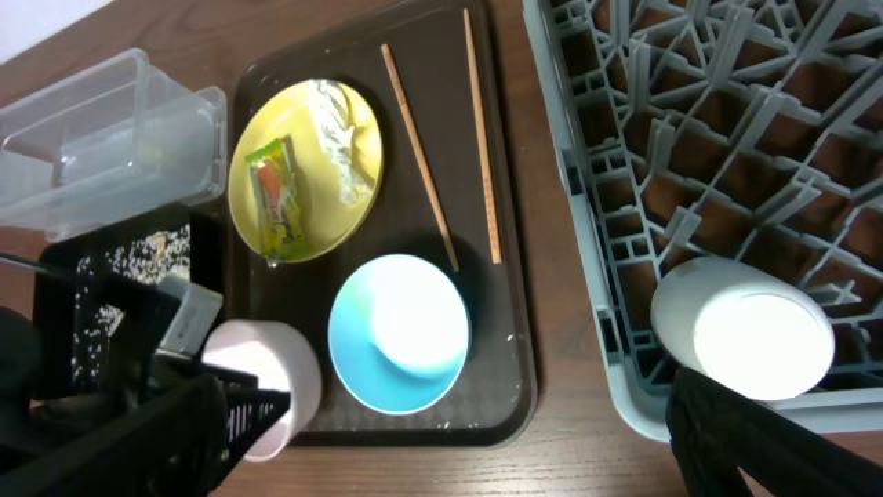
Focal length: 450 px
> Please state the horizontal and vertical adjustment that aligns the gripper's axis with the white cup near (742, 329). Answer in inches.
5.6 in to the right / 2.0 in down
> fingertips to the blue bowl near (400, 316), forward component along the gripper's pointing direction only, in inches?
9.9 in
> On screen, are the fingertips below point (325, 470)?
Nope
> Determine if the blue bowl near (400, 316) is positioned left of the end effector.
Yep
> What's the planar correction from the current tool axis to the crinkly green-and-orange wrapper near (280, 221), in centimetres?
15.7 cm to the left / 9.0 cm down
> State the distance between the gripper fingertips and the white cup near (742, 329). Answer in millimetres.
181 mm
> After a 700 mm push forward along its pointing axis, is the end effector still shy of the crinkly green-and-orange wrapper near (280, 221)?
Nope
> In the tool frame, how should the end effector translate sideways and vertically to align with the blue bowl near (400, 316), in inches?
1.3 in to the left / 5.6 in down
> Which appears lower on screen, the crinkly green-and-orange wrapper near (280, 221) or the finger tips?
The finger tips
